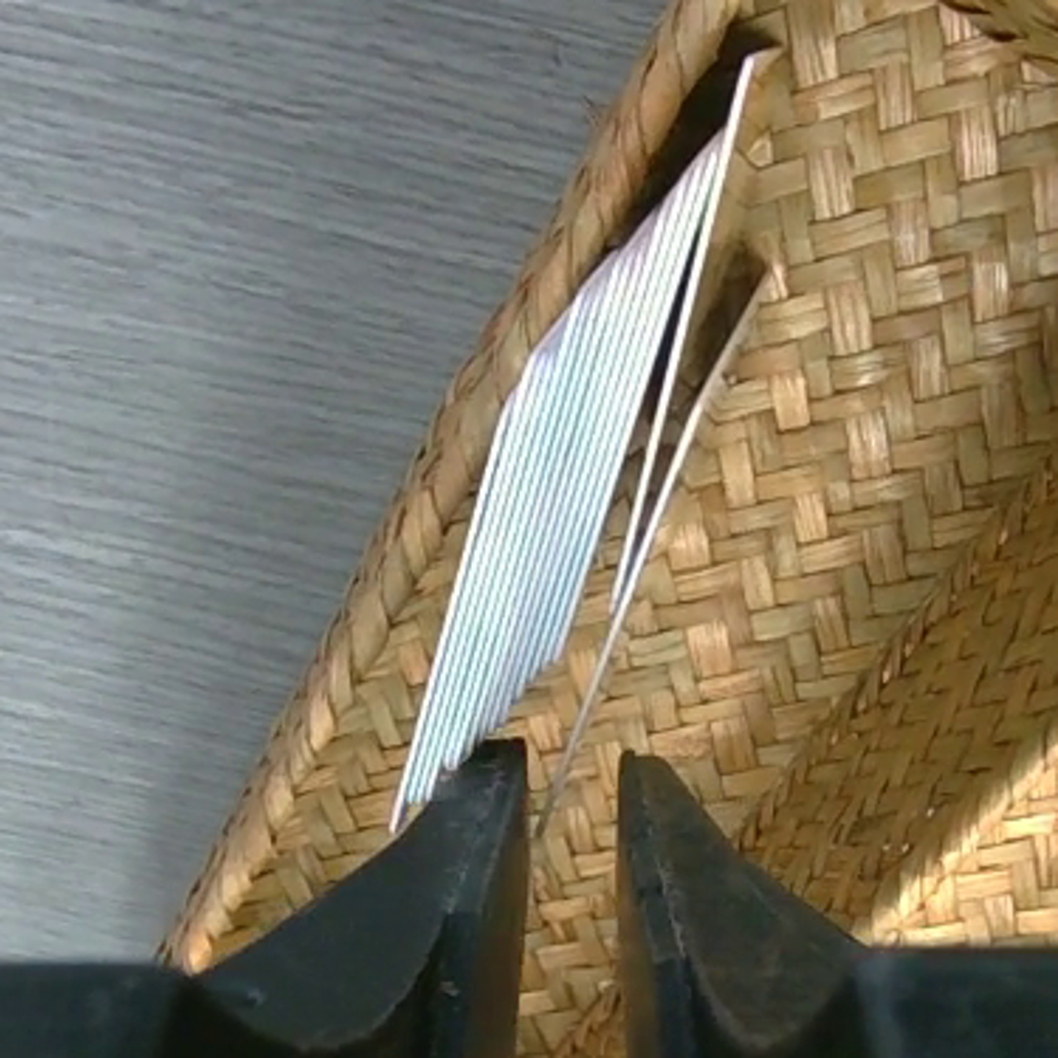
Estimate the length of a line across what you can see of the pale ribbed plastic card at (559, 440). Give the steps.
Physical size ≈ 1.3 cm
Endpoints: (497, 419), (622, 463)
Size in pixels = √((622 − 497)² + (463 − 419)²) = 133 px
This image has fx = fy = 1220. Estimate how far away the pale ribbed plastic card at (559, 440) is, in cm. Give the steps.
Distance = focal length × physical size / size in pixels = 1220 × 1.3 / 133 = 11.9 cm
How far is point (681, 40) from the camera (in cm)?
12.3
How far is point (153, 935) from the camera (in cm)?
26.8
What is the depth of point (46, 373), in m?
0.210
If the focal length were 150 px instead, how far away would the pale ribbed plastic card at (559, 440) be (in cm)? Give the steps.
Distance = focal length × physical size / size in pixels = 150 × 1.3 / 133 = 1.5 cm
